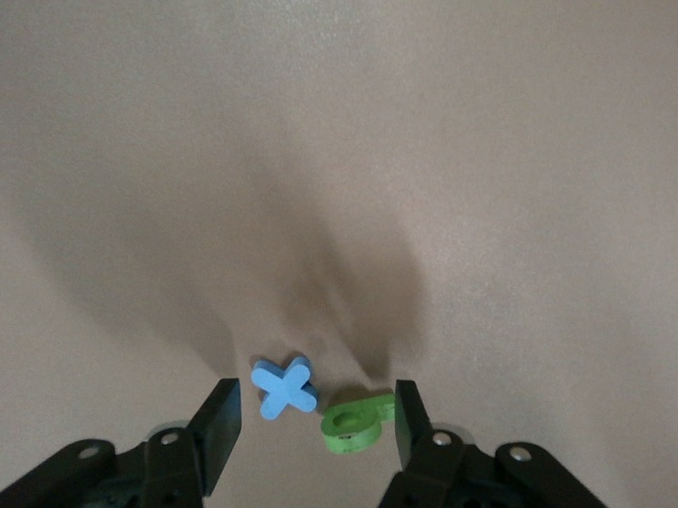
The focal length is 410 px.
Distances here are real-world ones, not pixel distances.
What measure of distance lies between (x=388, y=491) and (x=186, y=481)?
4.4 cm

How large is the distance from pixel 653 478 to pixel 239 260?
8.03 inches

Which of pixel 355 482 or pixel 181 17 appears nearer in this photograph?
pixel 181 17

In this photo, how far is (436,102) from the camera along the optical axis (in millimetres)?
147

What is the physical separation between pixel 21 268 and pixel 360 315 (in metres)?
0.14

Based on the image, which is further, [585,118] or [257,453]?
[257,453]

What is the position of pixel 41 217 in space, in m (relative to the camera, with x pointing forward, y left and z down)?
(0.160, 0.118, -0.016)

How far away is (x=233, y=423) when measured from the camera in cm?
14.9

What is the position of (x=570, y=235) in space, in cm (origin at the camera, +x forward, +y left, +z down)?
(15.7, -8.8, -0.9)

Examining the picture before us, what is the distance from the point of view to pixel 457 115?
0.15m

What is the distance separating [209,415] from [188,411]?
0.06 metres

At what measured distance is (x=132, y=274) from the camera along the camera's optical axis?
0.541 feet

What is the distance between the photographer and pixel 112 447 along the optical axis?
0.11 metres

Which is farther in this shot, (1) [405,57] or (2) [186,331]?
(2) [186,331]

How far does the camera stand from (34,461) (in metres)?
0.19

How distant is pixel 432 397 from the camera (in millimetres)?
174

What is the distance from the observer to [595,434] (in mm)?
177
